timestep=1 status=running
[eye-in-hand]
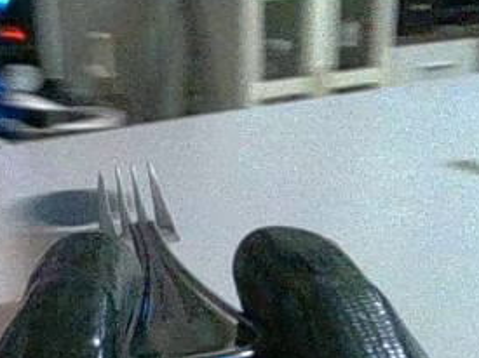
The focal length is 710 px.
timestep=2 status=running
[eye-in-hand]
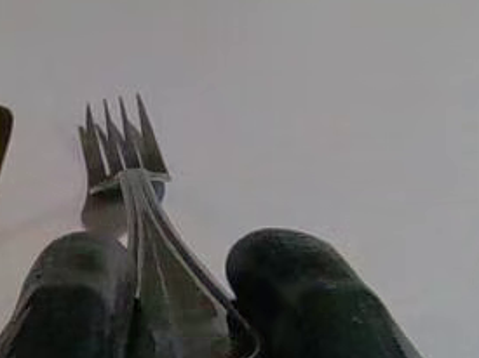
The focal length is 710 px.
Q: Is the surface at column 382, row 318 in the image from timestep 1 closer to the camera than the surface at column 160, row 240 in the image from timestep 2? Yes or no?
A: Yes.
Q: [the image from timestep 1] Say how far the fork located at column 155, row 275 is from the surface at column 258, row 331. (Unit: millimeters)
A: 27
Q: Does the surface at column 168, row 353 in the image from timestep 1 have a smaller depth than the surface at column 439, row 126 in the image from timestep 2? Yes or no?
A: Yes.
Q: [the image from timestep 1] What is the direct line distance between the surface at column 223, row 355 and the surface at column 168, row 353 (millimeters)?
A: 9
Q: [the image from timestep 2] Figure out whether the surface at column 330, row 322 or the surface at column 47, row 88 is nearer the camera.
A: surface at column 330, row 322
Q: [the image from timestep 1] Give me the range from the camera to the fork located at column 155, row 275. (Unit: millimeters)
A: 115
